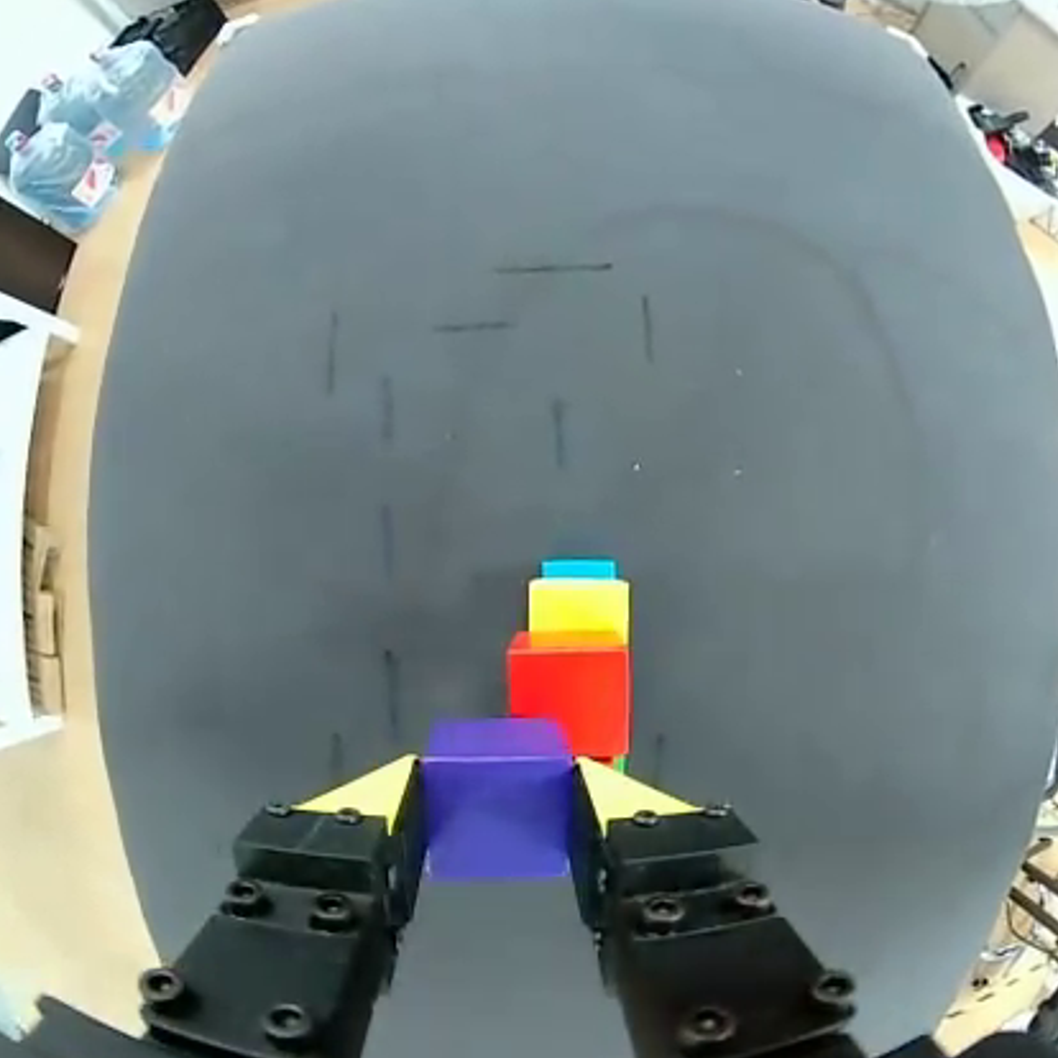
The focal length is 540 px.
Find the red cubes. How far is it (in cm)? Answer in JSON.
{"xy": [568, 691], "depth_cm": 13.1}
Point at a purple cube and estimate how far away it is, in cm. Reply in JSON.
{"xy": [497, 801], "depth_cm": 10.3}
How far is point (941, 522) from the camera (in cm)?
22.3
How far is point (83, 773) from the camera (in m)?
1.068
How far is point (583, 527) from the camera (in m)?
0.246
